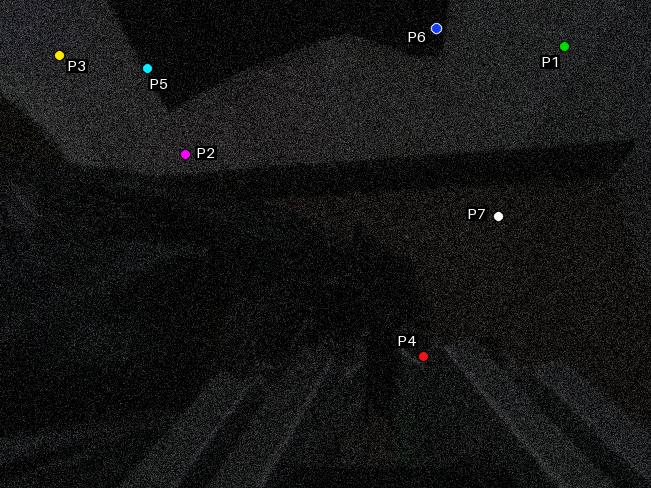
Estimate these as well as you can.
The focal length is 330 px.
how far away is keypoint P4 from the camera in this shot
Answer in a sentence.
The distance from the camera to keypoint P4 is 8.7 cm.

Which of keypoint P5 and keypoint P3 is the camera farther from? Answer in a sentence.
Between keypoint P5 and keypoint P3, the greater distance from the camera belongs to keypoint P3.

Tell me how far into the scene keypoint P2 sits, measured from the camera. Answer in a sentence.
In camera coordinates, keypoint P2 has a depth of 53.5 cm.

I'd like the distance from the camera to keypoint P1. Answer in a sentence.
The scene depth at keypoint P1 is 36.3 cm.

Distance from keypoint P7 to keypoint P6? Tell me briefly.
Straight-line distance, keypoint P6 to keypoint P7: 26.5 cm.

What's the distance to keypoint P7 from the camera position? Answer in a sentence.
Keypoint P7 appears at a camera distance of 49.2 cm.

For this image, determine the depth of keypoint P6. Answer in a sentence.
Keypoint P6 lies at roughly 31.6 cm from the camera.

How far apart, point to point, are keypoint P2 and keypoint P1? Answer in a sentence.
Measured point to point, keypoint P2 and keypoint P1 are 52.4 cm apart.

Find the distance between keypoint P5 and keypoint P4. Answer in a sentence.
In the real scene, keypoint P5 and keypoint P4 are separated by 34.5 cm, point to point.

